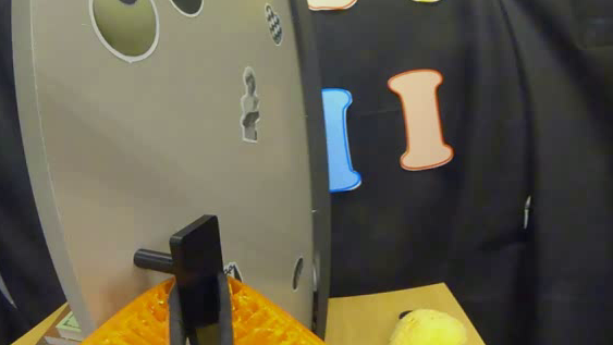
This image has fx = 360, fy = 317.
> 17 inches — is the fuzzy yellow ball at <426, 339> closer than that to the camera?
Nope
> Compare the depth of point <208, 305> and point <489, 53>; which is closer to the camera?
Point <208, 305>
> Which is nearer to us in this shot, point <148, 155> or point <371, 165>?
Point <148, 155>
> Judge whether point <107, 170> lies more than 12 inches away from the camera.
Nope
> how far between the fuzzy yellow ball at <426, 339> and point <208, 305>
26.0 inches
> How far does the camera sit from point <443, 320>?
26.2 inches
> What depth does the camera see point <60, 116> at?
3.9 inches
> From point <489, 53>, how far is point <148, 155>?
43.8 inches
